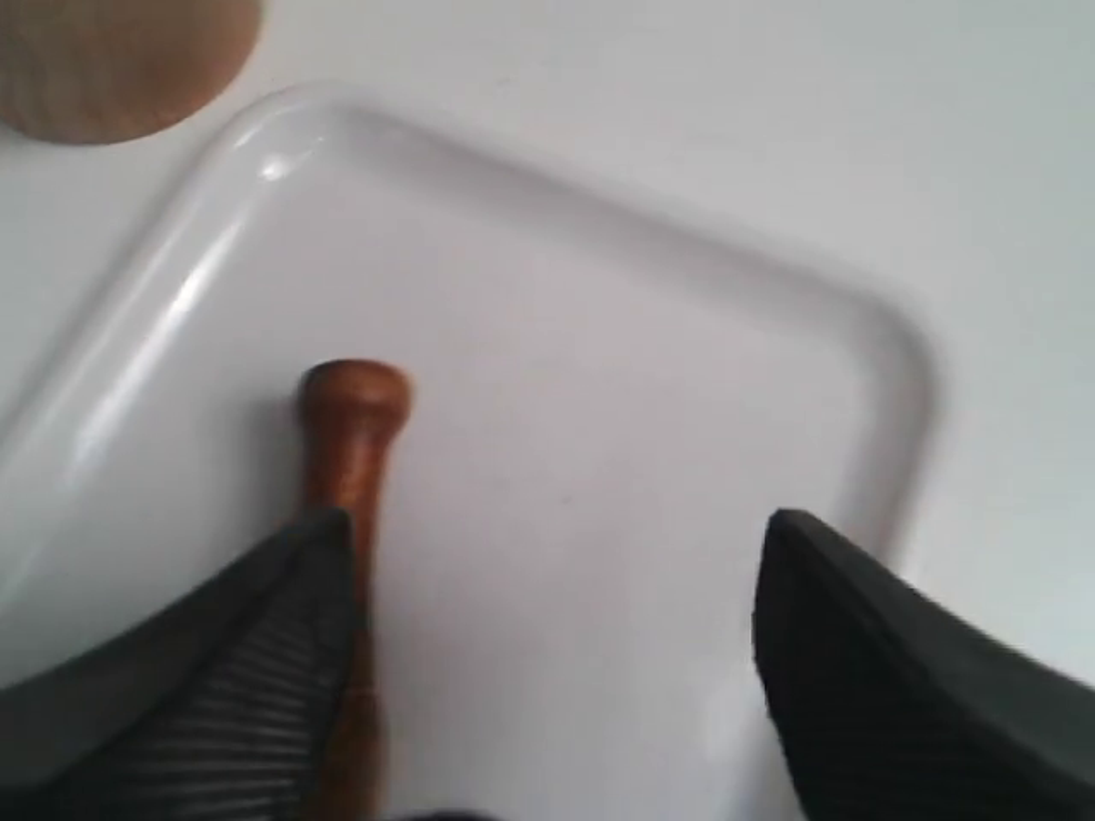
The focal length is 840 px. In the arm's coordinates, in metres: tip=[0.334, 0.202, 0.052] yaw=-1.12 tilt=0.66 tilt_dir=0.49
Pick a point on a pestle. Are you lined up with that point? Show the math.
Pestle: pixel (355, 430)
Where the gripper would land, going straight down: (554, 624)
Error right in the image ≈ -0.043 m
Error up in the image ≈ 0.039 m
Image right, in the arm's axes = (cos(yaw), sin(yaw)) = (cos(-1.12), sin(-1.12)) = (0.436, -0.900)
Image up, in the arm's axes = (-sin(yaw), cos(yaw)) = (0.900, 0.436)
Move = error right * image right + error up * image up = -0.043 * (0.436, -0.900) + 0.039 * (0.900, 0.436) = (0.016, 0.056) m
Target = tip + move = (0.334, 0.202) + (0.016, 0.056) = (0.350, 0.258) m
Length of the move = sqrt(0.016^2 + 0.056^2) = 0.058 m
Lined up (within 0.02 m)? 0.058 >= 0.02, so no
